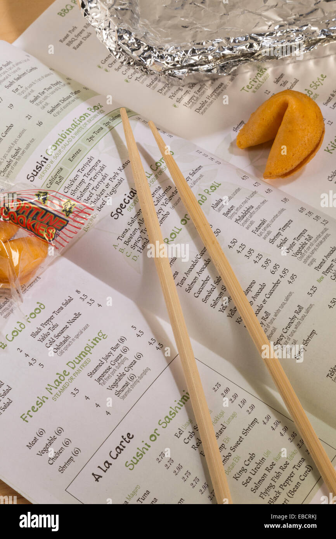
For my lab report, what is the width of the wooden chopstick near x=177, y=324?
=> approx. 0.7cm
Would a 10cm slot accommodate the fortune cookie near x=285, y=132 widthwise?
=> yes
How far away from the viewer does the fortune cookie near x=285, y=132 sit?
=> approx. 29.5cm
